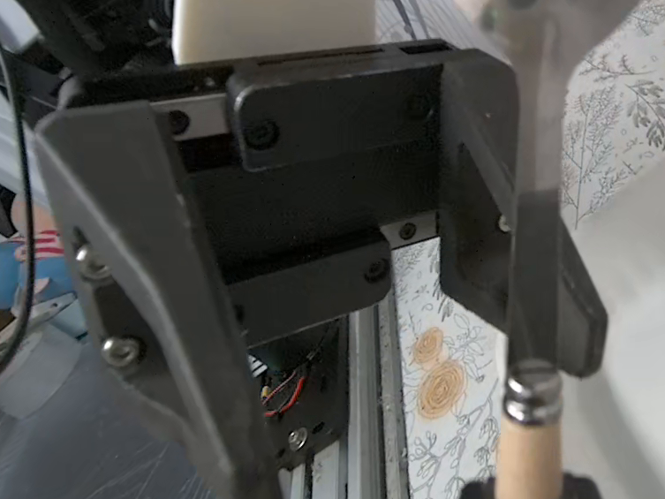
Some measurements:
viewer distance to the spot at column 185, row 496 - 54 cm
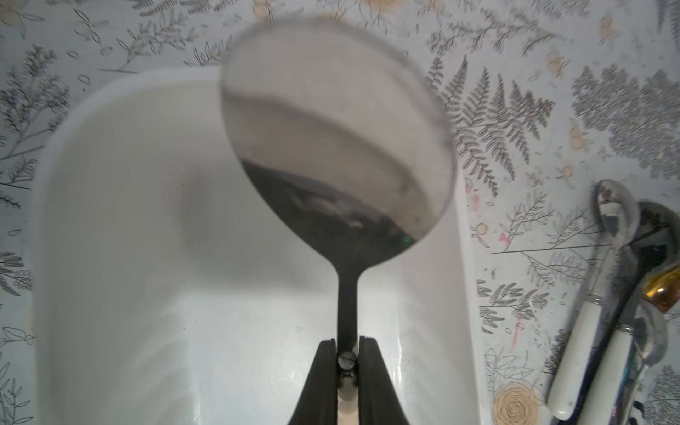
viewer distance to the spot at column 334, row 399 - 6 cm
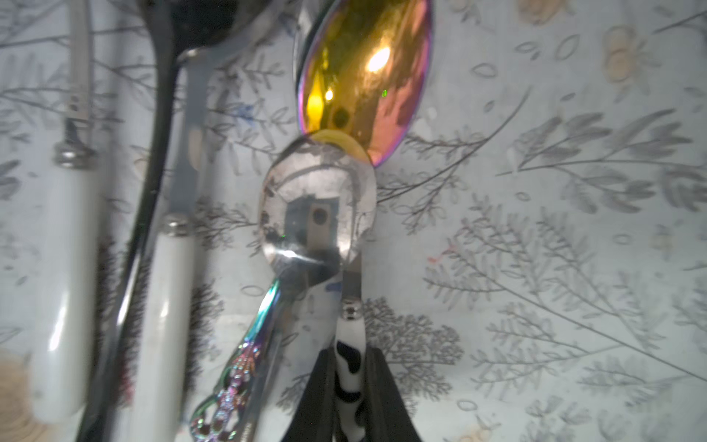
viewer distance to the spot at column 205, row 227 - 9 cm
